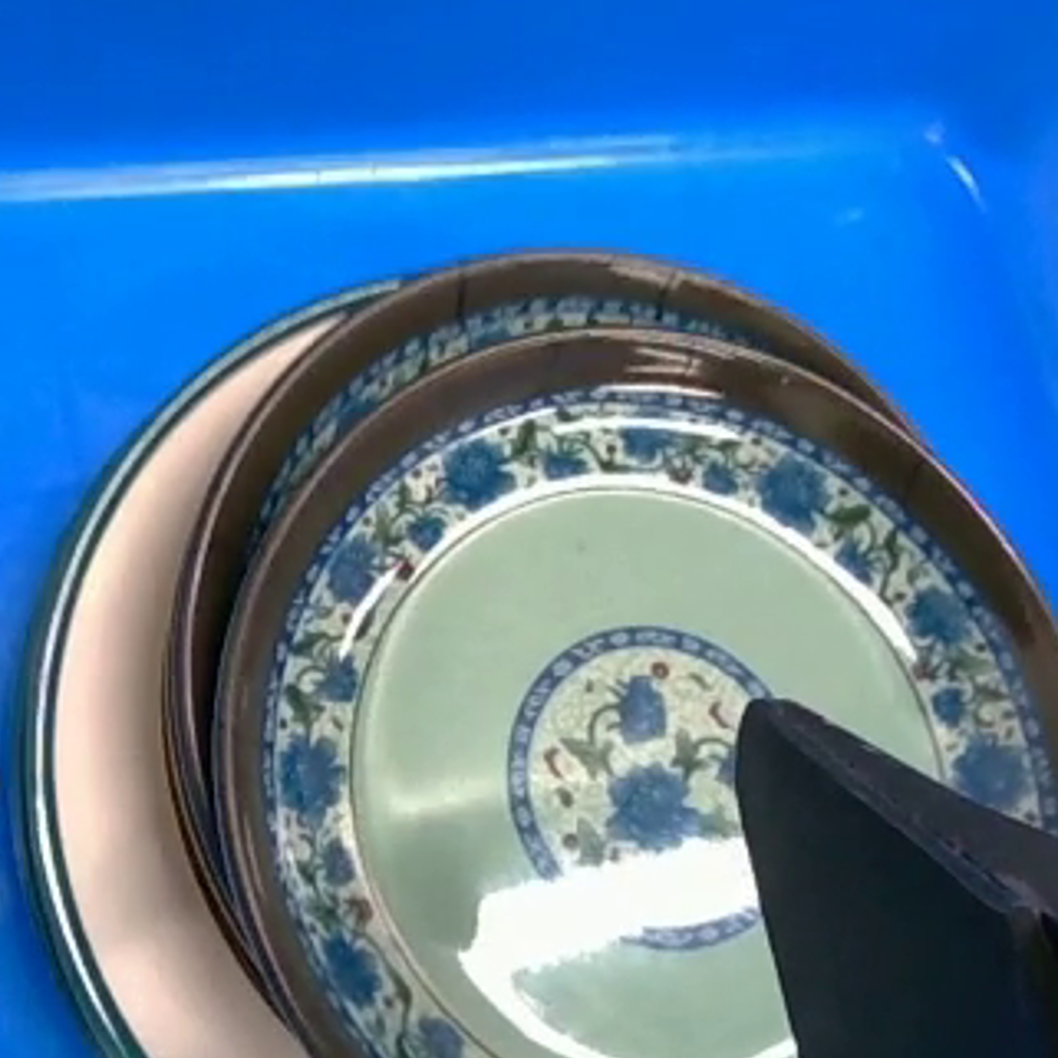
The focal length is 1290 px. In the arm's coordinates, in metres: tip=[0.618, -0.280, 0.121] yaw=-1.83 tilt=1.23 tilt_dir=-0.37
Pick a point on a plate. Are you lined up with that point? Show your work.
Plate: pixel (519, 611)
Spot straight below the gripper: (298, 797)
Offset right in the image ≈ 0.037 m
Offset up in the image ≈ 0.033 m
Image right, in the arm's axes = (cos(yaw), sin(yaw)) = (cos(-1.83), sin(-1.83)) = (-0.256, -0.967)
Image up, in the arm's axes = (-sin(yaw), cos(yaw)) = (0.967, -0.256)
Move = offset right × image right + offset up × image up = 0.037 × (-0.256, -0.967) + 0.033 × (0.967, -0.256) = (0.022, -0.044) m
Target = tip + move = (0.618, -0.280) + (0.022, -0.044) = (0.640, -0.324) m
Distance to move = √(0.022² + (-0.044)²) = 0.049 m
Lined up (within 0.02 m)? 0.049 ≥ 0.02, so no
